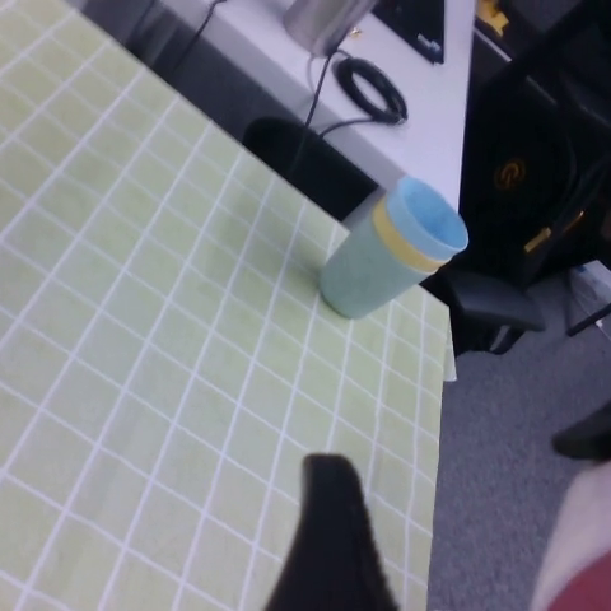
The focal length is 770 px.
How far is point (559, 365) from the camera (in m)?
2.637
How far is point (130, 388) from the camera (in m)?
0.467
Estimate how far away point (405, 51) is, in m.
1.182
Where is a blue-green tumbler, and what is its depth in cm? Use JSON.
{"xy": [390, 250], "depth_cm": 58.8}
